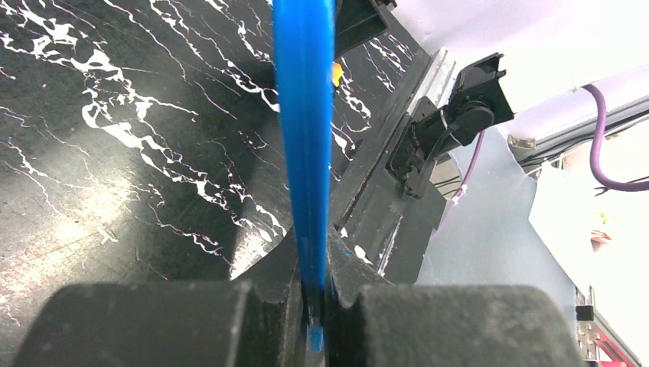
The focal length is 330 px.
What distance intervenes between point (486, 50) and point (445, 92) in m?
0.136

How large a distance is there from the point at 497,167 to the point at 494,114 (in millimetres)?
286

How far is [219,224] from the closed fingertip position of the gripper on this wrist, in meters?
0.162

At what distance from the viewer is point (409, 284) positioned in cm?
39.3

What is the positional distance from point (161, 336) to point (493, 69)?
45.1cm

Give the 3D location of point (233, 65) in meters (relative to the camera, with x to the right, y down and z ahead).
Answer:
(-0.093, -0.132, 0.358)

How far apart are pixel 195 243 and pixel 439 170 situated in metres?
0.387

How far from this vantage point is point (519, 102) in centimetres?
37.8

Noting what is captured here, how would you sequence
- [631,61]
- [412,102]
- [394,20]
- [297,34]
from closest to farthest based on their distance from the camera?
[297,34], [631,61], [412,102], [394,20]

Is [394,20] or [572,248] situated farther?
[572,248]

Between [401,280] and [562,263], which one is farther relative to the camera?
[562,263]

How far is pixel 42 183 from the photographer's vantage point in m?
0.226

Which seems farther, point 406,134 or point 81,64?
point 406,134

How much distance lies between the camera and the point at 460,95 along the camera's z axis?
1.331 feet

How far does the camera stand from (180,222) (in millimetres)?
270

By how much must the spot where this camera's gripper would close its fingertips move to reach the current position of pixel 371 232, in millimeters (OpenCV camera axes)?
(65, 36, 243)

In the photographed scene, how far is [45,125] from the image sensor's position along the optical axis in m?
0.239

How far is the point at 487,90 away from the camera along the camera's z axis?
0.386 meters

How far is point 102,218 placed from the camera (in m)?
0.239

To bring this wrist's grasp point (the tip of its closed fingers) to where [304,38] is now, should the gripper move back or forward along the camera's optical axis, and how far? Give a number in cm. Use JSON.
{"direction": "back", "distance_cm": 10.6}

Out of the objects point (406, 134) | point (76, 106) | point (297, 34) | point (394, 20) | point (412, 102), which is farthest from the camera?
point (394, 20)

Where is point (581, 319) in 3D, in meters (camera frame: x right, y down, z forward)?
(0.492, 0.250, 0.611)

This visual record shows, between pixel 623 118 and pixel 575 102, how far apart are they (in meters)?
0.080

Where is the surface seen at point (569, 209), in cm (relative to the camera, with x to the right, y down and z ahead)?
(59.4, 5.5, 77.5)

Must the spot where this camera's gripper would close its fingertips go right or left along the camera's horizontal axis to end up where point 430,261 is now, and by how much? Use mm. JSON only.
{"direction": "right", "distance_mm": 148}

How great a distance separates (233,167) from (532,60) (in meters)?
0.341

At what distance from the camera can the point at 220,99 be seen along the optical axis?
13.12 inches
